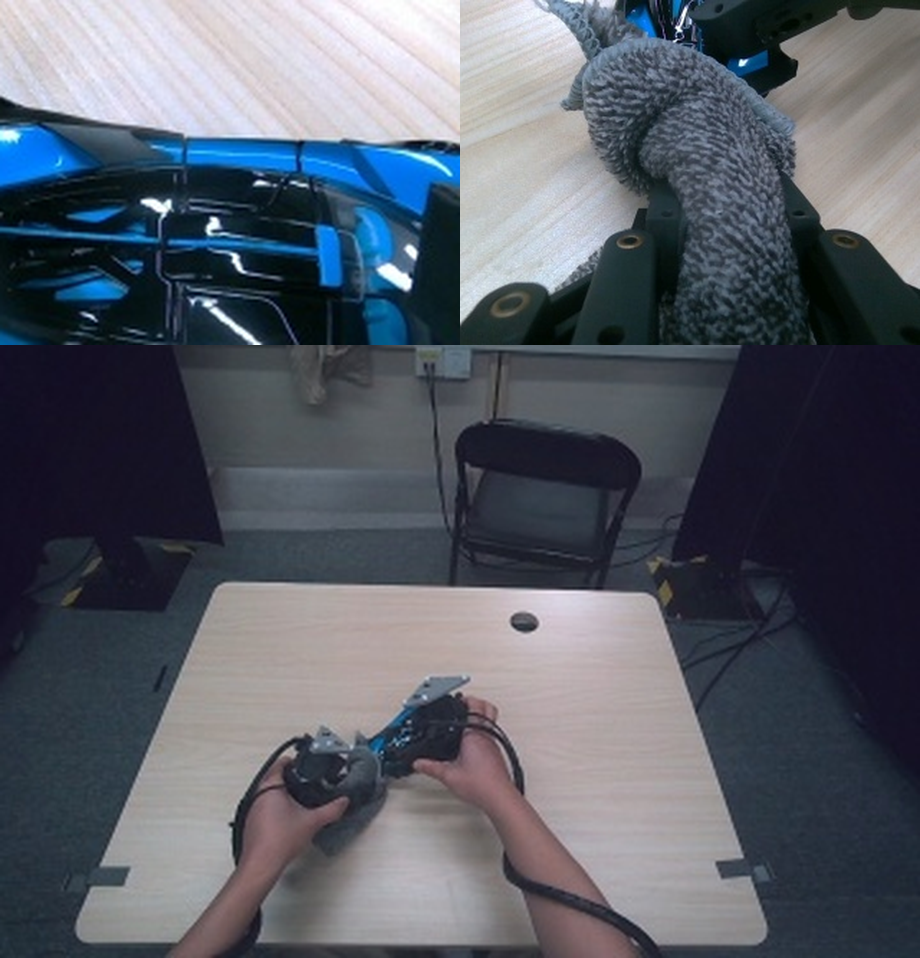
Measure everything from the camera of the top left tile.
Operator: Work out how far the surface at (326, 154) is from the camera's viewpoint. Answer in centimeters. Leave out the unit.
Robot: 12.3
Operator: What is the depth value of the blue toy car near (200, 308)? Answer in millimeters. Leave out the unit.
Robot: 94
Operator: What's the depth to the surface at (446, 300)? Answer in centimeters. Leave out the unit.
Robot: 8.8
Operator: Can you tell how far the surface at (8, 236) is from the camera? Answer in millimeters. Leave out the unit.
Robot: 95
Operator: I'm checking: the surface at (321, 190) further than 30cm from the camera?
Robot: No
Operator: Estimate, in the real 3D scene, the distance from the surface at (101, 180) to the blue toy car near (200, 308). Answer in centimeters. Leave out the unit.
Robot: 3.2
